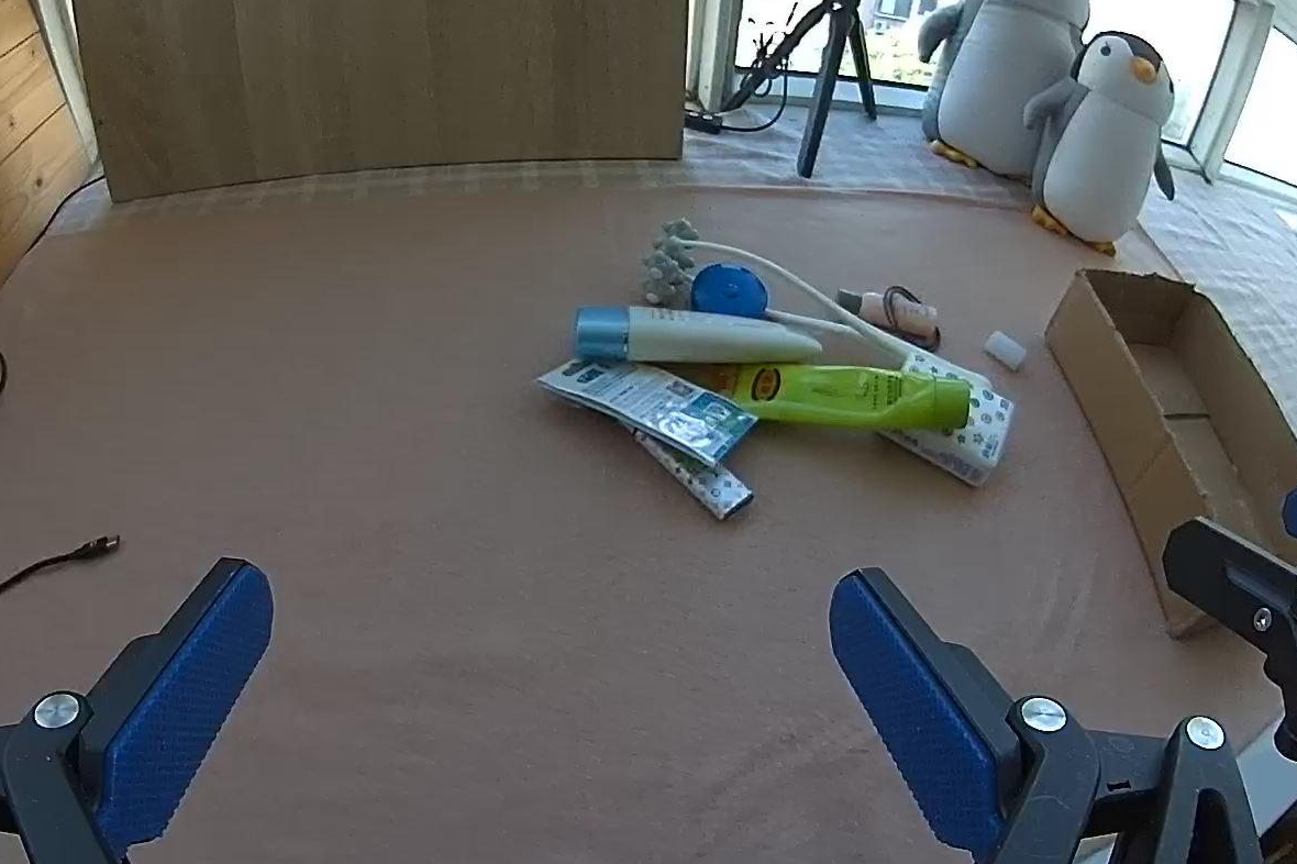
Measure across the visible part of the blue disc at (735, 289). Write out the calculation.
Physical size: about 5.0 cm
Opposite edges: (691, 284), (767, 293)
Size in the image = sqrt((767 - 691)^2 + (293 - 284)^2) = 77 px
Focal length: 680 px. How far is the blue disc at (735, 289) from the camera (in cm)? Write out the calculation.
Distance = focal length * physical size / size in the image = 680 * 5.0 / 77 = 44.2 cm
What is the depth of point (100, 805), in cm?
5.3
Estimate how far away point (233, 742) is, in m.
0.242
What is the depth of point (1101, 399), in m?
0.341
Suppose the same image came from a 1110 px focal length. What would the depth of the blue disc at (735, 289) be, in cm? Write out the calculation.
Distance = focal length * physical size / size in the image = 1110 * 5.0 / 77 = 72.1 cm
